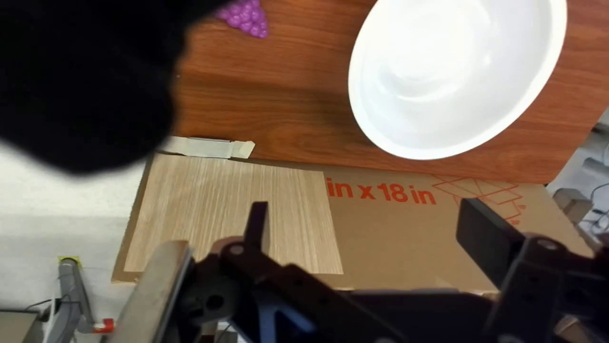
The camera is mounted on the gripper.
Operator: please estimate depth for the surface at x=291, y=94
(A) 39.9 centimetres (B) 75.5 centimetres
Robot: (A) 39.9 centimetres
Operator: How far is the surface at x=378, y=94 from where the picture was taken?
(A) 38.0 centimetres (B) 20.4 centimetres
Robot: (A) 38.0 centimetres
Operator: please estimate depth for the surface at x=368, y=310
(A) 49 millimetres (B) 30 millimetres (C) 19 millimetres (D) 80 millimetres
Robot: (D) 80 millimetres
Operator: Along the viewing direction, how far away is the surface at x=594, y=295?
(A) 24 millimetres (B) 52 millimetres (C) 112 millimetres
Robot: (C) 112 millimetres
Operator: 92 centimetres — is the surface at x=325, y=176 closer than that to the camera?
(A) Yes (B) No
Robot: (A) Yes
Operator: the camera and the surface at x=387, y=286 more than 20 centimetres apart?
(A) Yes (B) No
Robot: (A) Yes
